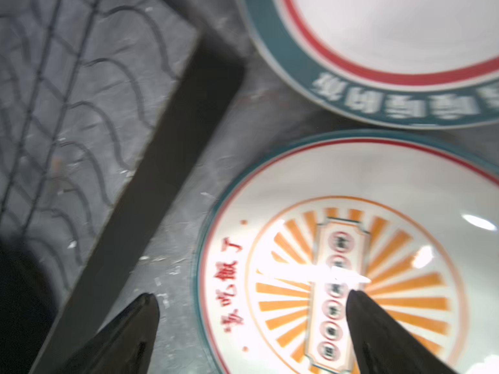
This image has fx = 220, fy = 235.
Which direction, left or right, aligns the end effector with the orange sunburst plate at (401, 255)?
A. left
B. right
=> B.
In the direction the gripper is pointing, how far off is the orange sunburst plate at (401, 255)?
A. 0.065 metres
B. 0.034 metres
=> B.
